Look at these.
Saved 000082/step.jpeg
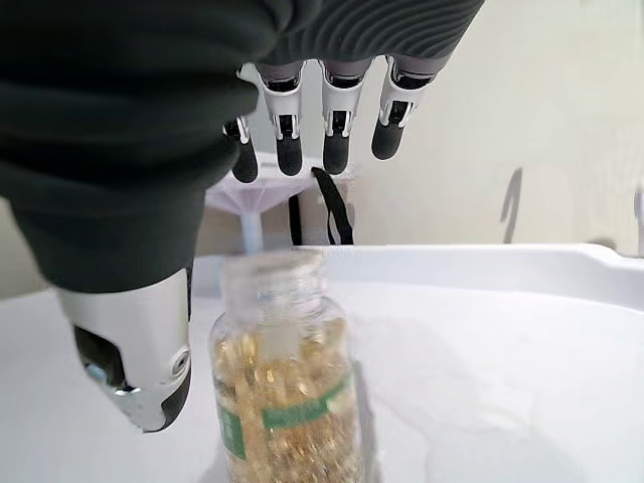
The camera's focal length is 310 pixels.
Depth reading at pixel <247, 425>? 4.3 inches
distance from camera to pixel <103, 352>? 2.4 inches
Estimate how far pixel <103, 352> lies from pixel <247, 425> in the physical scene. 2.6 inches
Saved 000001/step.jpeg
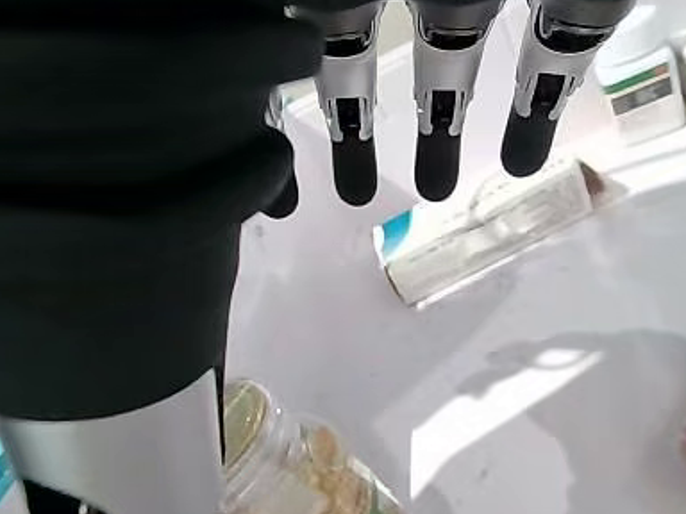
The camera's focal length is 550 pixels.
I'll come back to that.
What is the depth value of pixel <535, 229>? 11.9 inches
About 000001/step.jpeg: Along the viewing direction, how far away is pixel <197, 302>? 2.4 inches
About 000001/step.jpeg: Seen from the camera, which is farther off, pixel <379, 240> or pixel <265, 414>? Pixel <379, 240>
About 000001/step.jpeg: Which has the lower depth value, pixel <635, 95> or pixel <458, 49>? Pixel <458, 49>
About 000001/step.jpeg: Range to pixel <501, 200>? 11.9 inches
